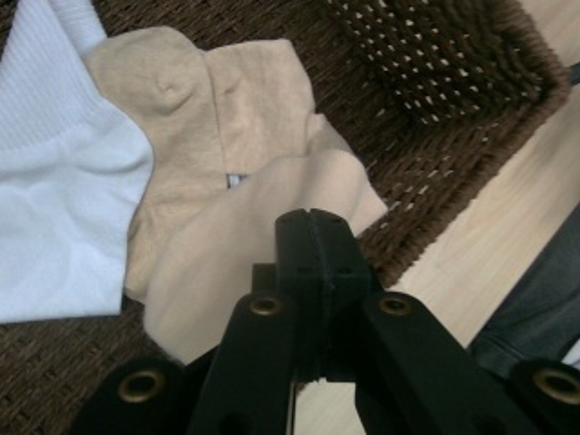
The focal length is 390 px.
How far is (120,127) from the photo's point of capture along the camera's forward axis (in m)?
0.212

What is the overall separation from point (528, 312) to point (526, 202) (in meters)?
0.177

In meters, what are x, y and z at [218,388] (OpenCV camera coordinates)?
(-0.010, 0.024, 0.054)

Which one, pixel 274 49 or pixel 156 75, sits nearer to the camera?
pixel 156 75

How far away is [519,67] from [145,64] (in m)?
0.194

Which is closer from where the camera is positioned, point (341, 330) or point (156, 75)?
point (341, 330)

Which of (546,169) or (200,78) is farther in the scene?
(546,169)

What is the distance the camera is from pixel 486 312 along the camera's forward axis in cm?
33.8

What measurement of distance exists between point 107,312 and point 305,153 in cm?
14.7

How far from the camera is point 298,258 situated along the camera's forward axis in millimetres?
88

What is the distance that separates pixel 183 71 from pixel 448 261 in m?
0.247

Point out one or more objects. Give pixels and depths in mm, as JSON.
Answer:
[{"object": "white sock", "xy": [44, 182], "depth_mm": 208}]

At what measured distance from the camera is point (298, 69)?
239 mm

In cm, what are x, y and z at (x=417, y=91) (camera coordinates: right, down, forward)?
(8.6, -8.5, 26.9)

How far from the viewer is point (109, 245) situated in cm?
21.4

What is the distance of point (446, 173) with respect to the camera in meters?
0.212

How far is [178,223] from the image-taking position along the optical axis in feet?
0.766

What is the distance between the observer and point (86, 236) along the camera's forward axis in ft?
0.697
